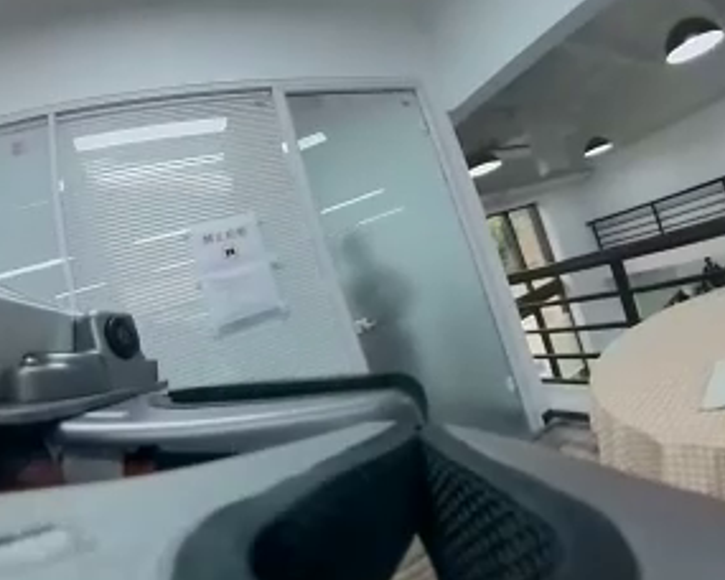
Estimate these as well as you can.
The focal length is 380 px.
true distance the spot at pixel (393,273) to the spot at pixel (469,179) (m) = 0.9
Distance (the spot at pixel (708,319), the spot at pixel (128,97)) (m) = 2.5
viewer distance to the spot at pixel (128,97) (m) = 1.6
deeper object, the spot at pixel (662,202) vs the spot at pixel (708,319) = spot at pixel (662,202)
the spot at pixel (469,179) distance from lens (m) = 2.4
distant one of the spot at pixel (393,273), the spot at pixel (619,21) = spot at pixel (619,21)
